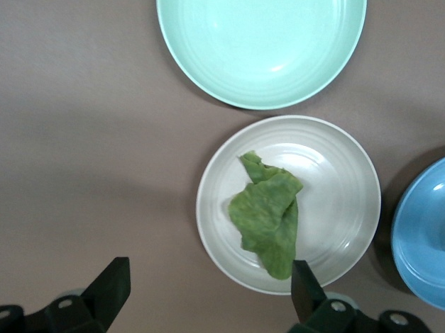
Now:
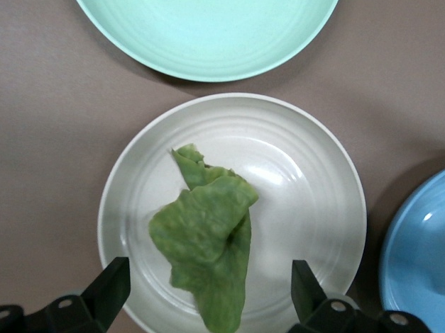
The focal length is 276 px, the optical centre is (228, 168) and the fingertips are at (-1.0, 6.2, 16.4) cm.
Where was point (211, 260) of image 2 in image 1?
[272, 230]
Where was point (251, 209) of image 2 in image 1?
[297, 194]
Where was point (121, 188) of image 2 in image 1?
[207, 185]
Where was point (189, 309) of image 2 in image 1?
[254, 264]
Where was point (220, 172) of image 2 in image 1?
[276, 171]
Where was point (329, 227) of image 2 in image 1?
[353, 204]
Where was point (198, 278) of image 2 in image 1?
[262, 243]
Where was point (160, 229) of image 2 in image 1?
[236, 210]
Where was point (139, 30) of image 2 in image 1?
[212, 73]
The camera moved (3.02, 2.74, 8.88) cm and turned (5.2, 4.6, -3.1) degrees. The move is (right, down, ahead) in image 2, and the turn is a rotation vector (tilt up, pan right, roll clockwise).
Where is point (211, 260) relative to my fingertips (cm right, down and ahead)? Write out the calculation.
Match in image 1: (272, 230)
Lens distortion: small
Without the rotation = (272, 230) rotated by (-5.2, -4.6, 3.1) degrees = (246, 258)
Shift in x = 246 - 211 = 35 px
Pixels from centre = 246 - 228 = 18 px
Depth = (focal length * move right - pixels from centre * move ahead) / shift = (276 * 3.02 - 18 * 8.88) / 35 = (833.52 - 159.84) / 35 = 673.68 / 35 = 19.2 cm
Right of the camera = (x - centre x) * depth / focal length = (211 - 228) * 19.2 / 276 = -1.2 cm
Down from the camera = (y - centre y) * depth / focal length = (260 - 168) * 19.2 / 276 = 6.4 cm
From the fingertips = (right, down, depth) - fingertips = (-1.2, 6.4, 19.2) - (-1.0, 6.2, 16.4) = (-0.2, 0.2, 2.8) cm
Between the fingers? no
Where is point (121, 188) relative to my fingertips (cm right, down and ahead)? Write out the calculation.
Match in image 1: (207, 185)
Lens distortion: small
Without the rotation = (207, 185) rotated by (-5.2, -4.6, 3.1) degrees = (183, 209)
Shift in x = 183 - 121 = 62 px
Pixels from centre = 183 - 228 = -45 px
Depth = (focal length * move right - pixels from centre * move ahead) / shift = (276 * 3.02 - (-45) * 8.88) / 62 = (833.52 - (-399.6)) / 62 = 1233.12 / 62 = 19.9 cm
Right of the camera = (x - centre x) * depth / focal length = (121 - 228) * 19.9 / 276 = -7.7 cm
Down from the camera = (y - centre y) * depth / focal length = (188 - 168) * 19.9 / 276 = 1.4 cm
From the fingertips = (right, down, depth) - fingertips = (-7.7, 1.4, 19.9) - (-1.0, 6.2, 16.4) = (-6.7, -4.8, 3.5) cm
Between the fingers? no
